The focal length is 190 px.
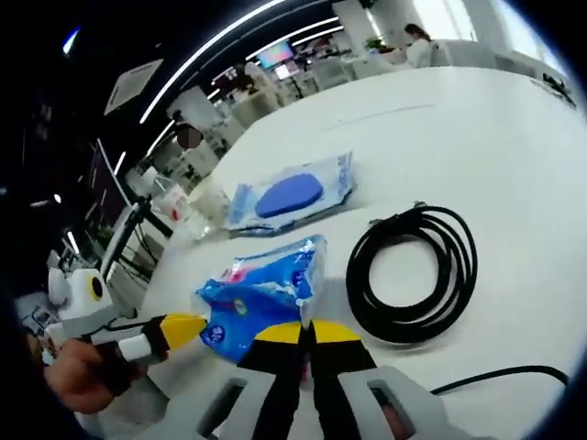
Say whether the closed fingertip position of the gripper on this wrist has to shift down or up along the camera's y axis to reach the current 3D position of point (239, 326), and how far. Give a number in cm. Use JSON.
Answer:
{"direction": "down", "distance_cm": 2.7}

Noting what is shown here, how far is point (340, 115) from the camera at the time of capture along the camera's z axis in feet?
1.46

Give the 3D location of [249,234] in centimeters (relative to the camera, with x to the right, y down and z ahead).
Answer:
(-8.1, 0.9, 28.7)

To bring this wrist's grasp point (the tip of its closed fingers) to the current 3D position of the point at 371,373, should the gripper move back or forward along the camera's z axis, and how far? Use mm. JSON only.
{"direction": "back", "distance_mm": 72}

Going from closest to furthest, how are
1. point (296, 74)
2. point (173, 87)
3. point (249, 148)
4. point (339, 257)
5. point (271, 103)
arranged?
point (339, 257) < point (249, 148) < point (271, 103) < point (296, 74) < point (173, 87)

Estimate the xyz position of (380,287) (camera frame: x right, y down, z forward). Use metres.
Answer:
(0.066, 0.051, 0.151)

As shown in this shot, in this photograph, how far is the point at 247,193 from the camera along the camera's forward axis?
0.34m

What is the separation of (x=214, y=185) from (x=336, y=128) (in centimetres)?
29.2

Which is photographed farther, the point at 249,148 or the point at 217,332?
the point at 249,148

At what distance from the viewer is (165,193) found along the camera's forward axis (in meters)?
0.28

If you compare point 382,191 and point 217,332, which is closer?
point 217,332

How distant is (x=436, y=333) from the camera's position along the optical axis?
0.10 meters

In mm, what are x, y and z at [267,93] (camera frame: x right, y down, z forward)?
(-339, -1289, 1512)

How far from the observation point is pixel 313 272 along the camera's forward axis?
4.84 inches

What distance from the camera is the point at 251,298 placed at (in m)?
0.13

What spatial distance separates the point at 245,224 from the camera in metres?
0.29

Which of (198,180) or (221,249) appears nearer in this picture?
(221,249)

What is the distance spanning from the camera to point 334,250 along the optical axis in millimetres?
198

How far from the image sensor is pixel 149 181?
26.9 centimetres

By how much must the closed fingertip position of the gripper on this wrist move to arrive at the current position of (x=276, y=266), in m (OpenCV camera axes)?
(-0.030, -0.028, 0.008)

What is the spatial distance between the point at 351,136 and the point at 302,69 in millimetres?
3449

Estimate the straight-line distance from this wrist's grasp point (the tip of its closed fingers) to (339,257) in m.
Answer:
0.07

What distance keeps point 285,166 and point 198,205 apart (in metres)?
0.19

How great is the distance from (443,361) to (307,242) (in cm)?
14.3

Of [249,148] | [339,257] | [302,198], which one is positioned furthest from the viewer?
[249,148]

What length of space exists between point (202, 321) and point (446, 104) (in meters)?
0.57

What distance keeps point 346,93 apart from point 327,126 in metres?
0.33
